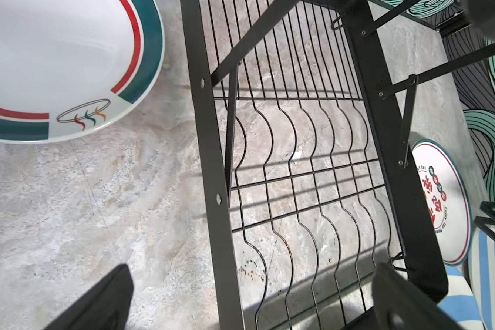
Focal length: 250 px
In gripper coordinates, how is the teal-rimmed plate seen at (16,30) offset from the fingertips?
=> 7.7 in left; 2.5 in up; 6.2 in forward
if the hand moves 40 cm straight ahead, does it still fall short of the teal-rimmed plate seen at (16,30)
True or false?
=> false
